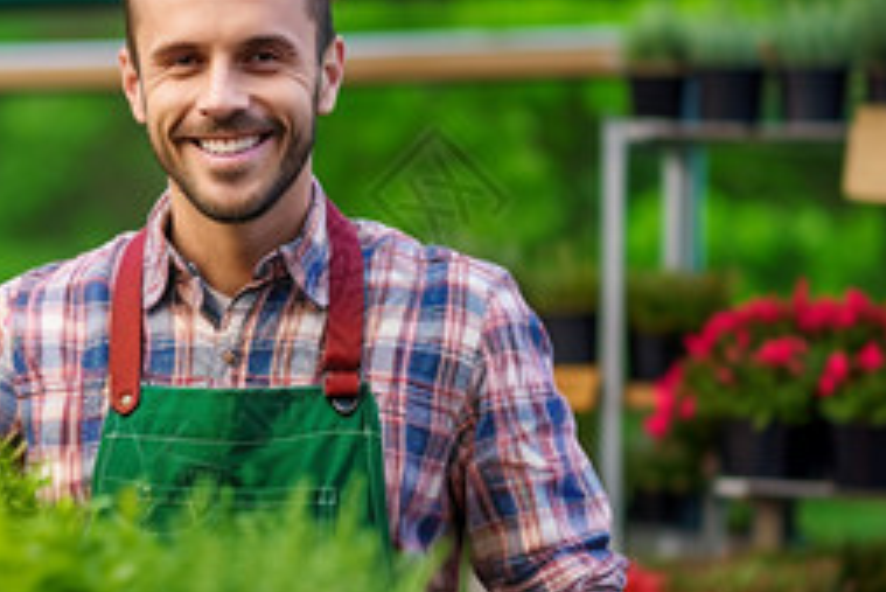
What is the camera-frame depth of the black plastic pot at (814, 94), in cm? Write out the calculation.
Edge pixels: (783, 94), (845, 94)
Actual span across the view ≈ 12.8 cm
Span in the image = 845 - 783 = 62 px
Focal length ≈ 2630 px
Distance = focal length × actual span / span in the image = 2630 × 12.8 / 62 = 543.0 cm
